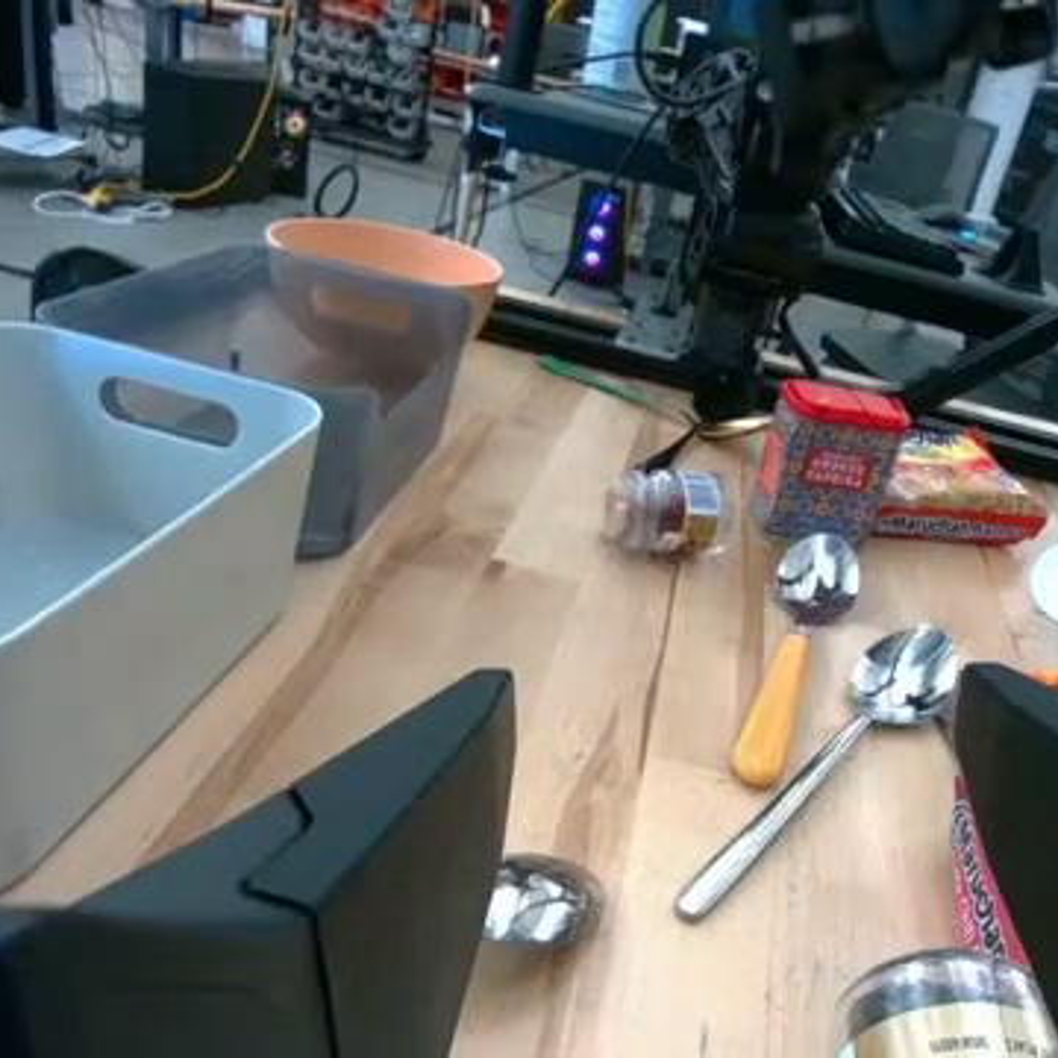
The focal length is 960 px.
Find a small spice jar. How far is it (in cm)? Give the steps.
Pixel: (839, 427)
Edge pixels: (766, 451), (886, 480)
Size in pixels = √((886 - 766)² + (480 - 451)²) = 123 px
Physical size ≈ 6.8 cm
Depth = focal length × physical size / size in pixels = 960 × 6.8 / 123 = 53.1 cm
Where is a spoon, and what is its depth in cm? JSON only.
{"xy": [903, 680], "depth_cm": 39.9}
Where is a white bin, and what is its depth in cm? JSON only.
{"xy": [4, 562], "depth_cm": 35.2}
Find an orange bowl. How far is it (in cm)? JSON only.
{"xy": [407, 248], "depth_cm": 69.2}
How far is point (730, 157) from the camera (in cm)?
66.1
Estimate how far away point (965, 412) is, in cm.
78.6
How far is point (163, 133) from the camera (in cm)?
437.3
